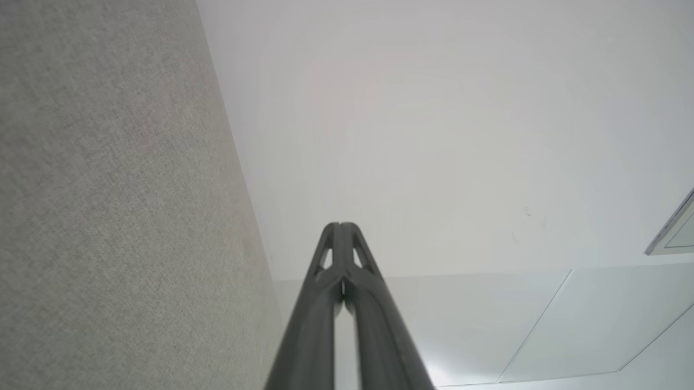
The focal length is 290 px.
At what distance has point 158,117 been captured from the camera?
21.3 centimetres

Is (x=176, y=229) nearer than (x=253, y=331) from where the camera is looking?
Yes

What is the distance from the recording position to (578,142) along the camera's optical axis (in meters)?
0.50

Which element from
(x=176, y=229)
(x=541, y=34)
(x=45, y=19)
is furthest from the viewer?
(x=541, y=34)

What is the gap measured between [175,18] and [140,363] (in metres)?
0.29

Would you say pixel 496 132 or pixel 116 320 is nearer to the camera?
pixel 116 320

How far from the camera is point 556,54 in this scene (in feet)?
1.39

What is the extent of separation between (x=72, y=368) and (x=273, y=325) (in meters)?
0.45

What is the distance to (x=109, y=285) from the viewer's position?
0.535ft

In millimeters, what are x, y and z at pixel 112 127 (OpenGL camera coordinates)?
(-147, 42, -169)

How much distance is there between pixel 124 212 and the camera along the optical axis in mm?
176

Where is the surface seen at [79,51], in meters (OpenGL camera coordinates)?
(-0.150, 0.080, -0.145)

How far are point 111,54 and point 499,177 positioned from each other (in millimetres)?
589

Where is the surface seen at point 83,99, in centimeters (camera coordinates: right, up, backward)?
(-14.7, 5.3, -14.8)

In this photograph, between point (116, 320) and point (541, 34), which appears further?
point (541, 34)

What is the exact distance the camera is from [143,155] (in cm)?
19.5

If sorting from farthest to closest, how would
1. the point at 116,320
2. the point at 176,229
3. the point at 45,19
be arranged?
the point at 176,229 > the point at 116,320 > the point at 45,19

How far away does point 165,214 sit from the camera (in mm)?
216

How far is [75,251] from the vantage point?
0.466ft

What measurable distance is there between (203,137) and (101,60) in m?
0.13

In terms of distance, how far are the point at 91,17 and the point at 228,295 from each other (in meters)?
0.28

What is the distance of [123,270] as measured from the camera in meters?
0.17

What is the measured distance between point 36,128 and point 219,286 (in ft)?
0.73
